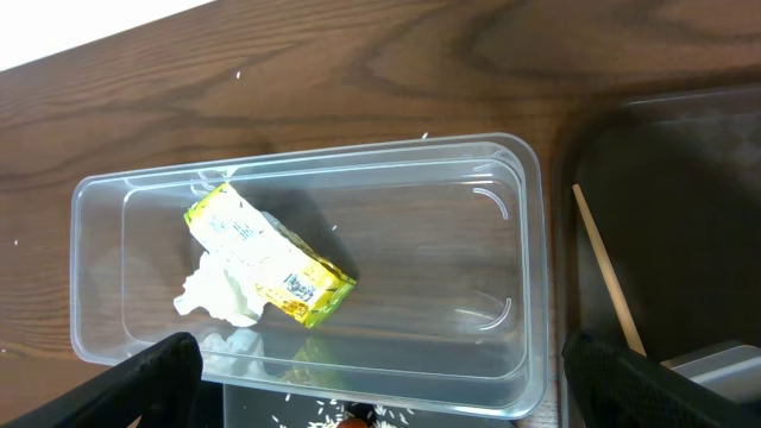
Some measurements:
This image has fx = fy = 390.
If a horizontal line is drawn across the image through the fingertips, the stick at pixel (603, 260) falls above it.
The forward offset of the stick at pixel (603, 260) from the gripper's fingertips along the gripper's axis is 0.139 m.
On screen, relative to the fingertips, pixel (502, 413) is lower.
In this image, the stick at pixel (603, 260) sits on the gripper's right.
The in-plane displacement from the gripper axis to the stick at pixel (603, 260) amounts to 0.143 m right and 0.064 m down.
